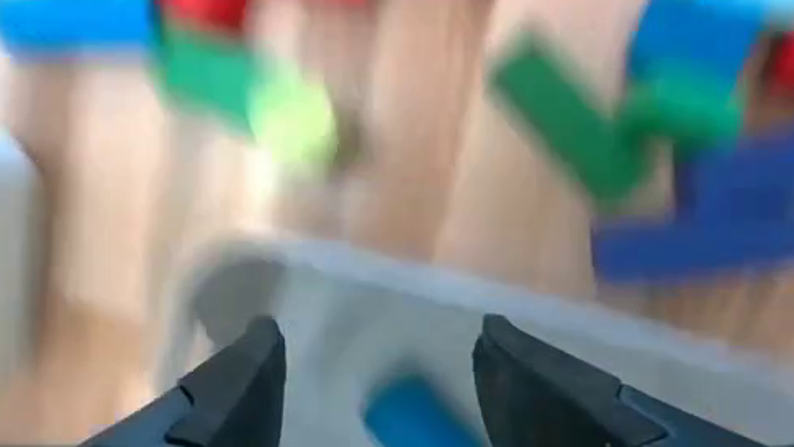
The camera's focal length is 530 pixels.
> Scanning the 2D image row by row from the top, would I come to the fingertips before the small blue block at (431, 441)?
yes
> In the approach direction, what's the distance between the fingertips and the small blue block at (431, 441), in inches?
3.3 inches
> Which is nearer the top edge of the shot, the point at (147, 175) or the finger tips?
the point at (147, 175)
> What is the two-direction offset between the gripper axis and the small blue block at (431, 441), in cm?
right 3.2 centimeters, then down 9.4 centimeters
